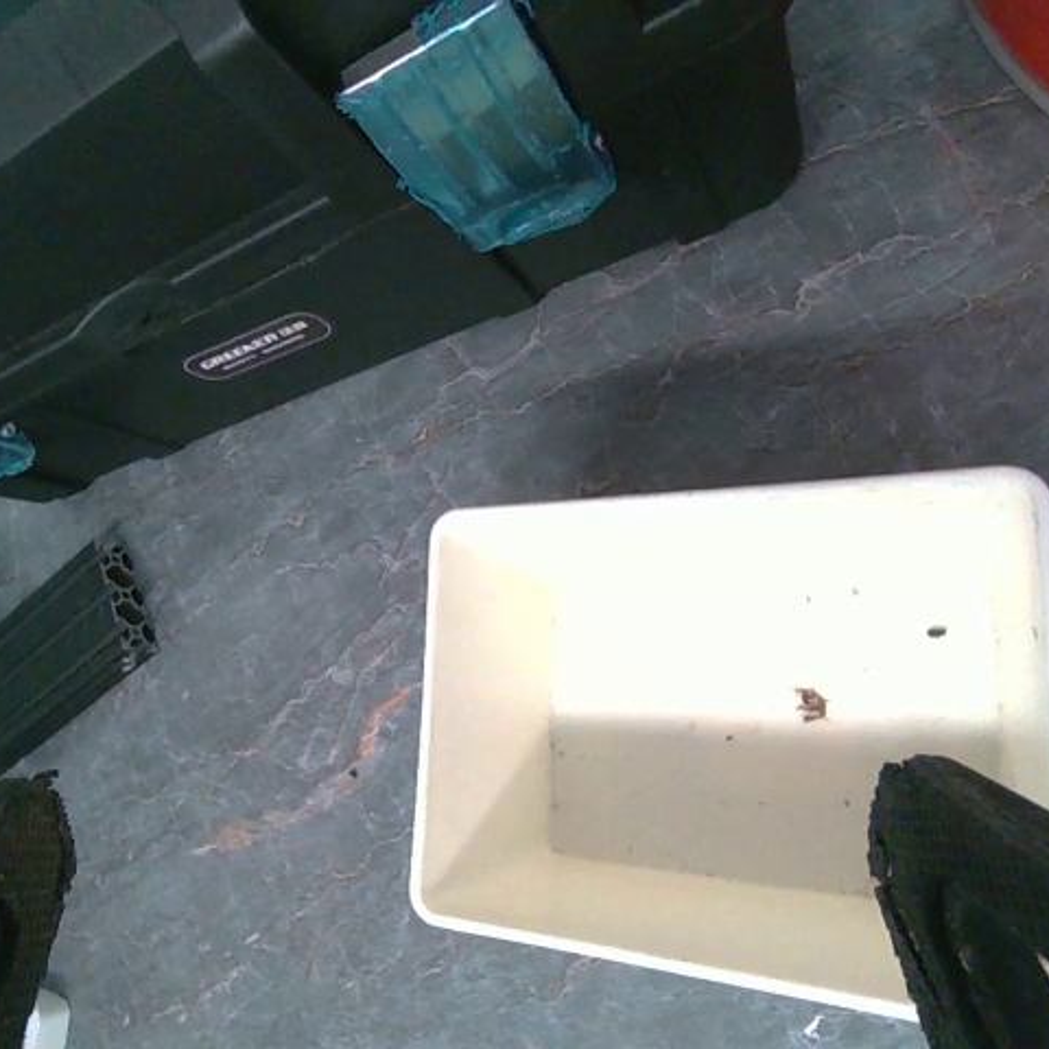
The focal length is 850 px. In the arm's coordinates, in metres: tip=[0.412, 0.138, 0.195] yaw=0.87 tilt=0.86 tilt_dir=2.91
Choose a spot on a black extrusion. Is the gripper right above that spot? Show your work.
Black extrusion: pixel (77, 634)
Going straight down, the gripper lands at: (745, 781)
Offset right in the image ~ -0.283 m
Offset up in the image ~ 0.061 m
Image right, in the arm's axes = (cos(yaw), sin(yaw)) = (cos(0.87), sin(0.87)) = (0.645, 0.764)
Image up, in the arm's axes = (-sin(yaw), cos(yaw)) = (-0.764, 0.645)
Move = offset right * image right + offset up * image up = -0.283 * (0.645, 0.764) + 0.061 * (-0.764, 0.645) = (-0.229, -0.177) m
New position = tip + move = (0.412, 0.138) + (-0.229, -0.177) = (0.183, -0.039) m
Distance to move = sqrt((-0.229)**2 + (-0.177)**2) = 0.289 m
Lined up (within 0.02 m)? 0.289 >= 0.02, so no
